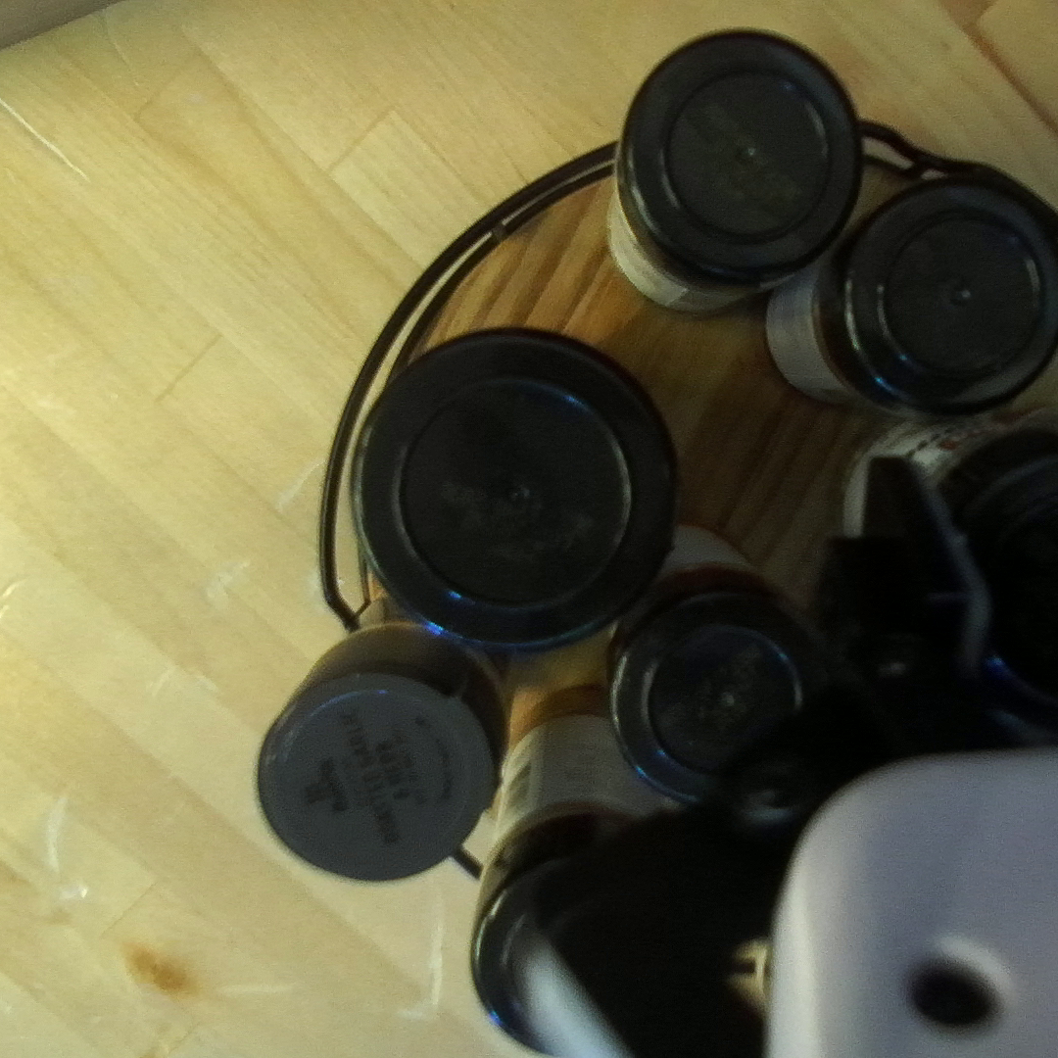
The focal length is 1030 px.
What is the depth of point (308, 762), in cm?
18.5
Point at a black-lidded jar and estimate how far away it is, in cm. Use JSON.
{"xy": [740, 141], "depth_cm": 18.2}
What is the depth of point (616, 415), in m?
0.17
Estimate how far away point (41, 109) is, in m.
0.30
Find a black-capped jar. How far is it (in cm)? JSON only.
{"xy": [916, 324], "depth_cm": 18.9}
